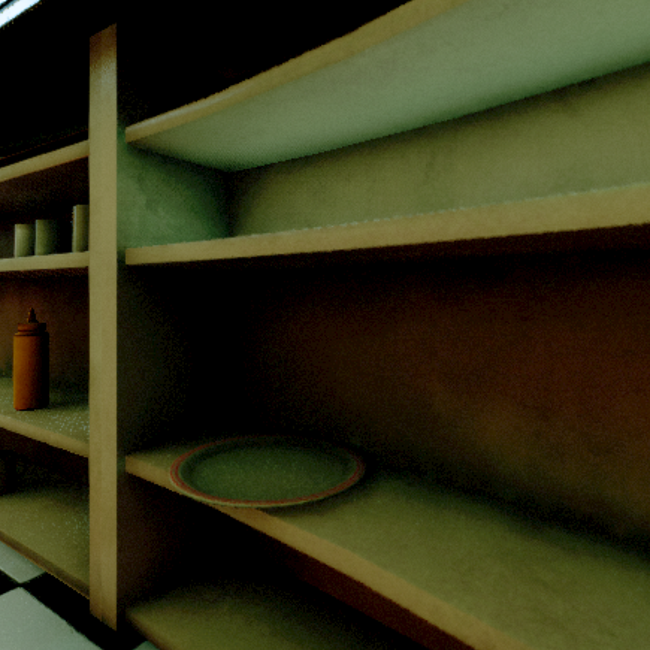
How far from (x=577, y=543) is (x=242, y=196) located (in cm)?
82

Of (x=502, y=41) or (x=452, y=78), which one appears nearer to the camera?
(x=502, y=41)

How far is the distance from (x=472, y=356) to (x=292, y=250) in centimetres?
31

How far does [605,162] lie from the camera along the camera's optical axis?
566mm

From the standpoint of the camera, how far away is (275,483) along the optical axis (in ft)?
2.34

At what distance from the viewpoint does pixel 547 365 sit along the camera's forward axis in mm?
631

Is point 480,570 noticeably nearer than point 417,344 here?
Yes

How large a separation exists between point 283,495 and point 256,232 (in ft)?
1.75

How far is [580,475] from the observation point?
61cm

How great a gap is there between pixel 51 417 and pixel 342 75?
98 cm

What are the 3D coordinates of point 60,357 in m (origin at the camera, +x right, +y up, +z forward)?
(-0.80, -0.09, 1.44)

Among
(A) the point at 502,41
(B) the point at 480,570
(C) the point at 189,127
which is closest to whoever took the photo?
(A) the point at 502,41

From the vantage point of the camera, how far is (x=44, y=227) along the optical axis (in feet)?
3.74

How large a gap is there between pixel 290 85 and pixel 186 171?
16.3 inches

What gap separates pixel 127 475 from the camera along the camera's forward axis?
0.86 metres

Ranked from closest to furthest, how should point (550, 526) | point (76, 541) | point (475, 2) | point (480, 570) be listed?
1. point (475, 2)
2. point (480, 570)
3. point (550, 526)
4. point (76, 541)

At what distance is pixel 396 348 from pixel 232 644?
0.53m

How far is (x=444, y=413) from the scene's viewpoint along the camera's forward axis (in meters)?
0.74

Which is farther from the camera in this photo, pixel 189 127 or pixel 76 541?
pixel 76 541

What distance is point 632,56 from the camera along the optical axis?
1.69ft

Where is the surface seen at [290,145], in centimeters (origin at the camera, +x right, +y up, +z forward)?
(-6, 32, 83)

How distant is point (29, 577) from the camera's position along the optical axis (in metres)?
1.01

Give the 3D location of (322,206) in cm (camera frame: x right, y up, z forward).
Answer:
(-1, 22, 88)
